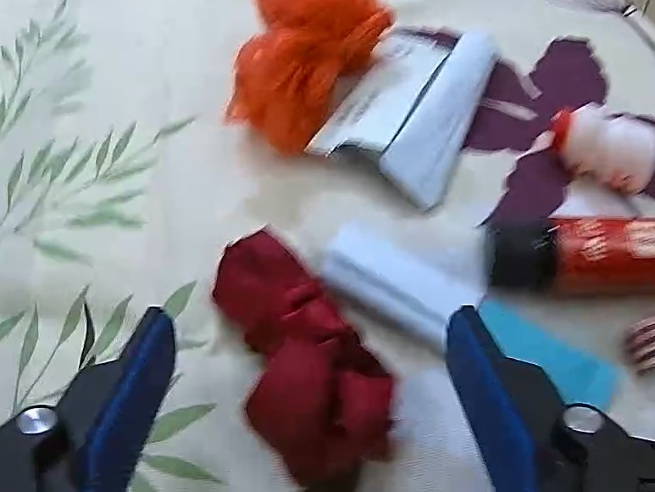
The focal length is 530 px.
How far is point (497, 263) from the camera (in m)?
0.139
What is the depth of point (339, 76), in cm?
19.9
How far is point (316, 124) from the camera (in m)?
0.180
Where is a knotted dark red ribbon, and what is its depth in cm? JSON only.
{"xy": [319, 402], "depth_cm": 10.4}
